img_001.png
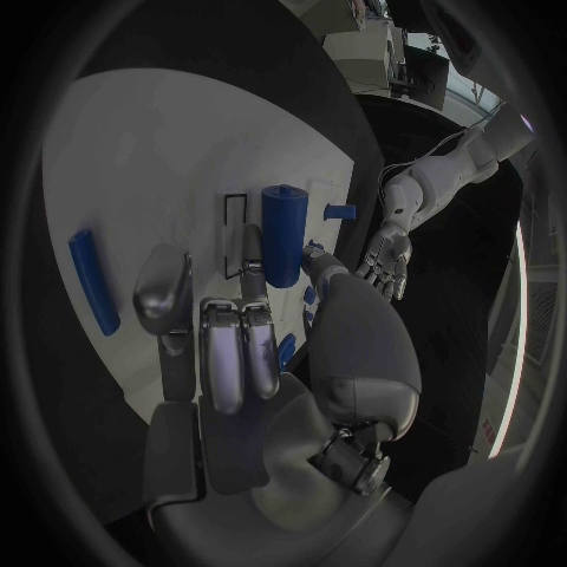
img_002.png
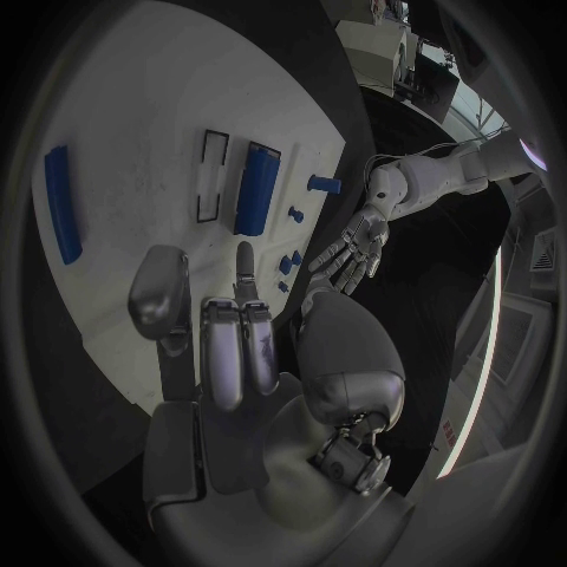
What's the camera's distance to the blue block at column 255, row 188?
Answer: 12.1 centimeters.
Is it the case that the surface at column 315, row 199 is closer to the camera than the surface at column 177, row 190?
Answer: No.
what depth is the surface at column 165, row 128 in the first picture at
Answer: 6.2 centimeters.
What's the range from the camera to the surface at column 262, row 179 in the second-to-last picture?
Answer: 13.1 centimeters.
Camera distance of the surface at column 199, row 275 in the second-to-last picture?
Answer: 12.0 centimeters.
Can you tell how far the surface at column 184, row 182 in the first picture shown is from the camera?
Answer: 8.5 centimeters.
